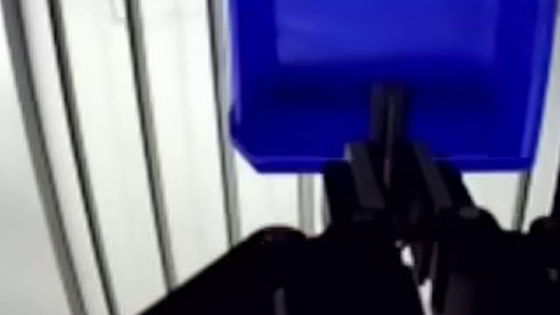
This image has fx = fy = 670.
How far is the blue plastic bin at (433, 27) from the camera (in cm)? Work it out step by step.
Real size ≈ 17.0 cm
Opposite edges: (233, 65), (548, 65)
Apparent size = 548 - 233 = 315 px
Depth = focal length × real size / apparent size = 670 × 17.0 / 315 = 36.2 cm
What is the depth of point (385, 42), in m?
0.40
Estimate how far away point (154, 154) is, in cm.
44.3
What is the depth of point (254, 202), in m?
0.45
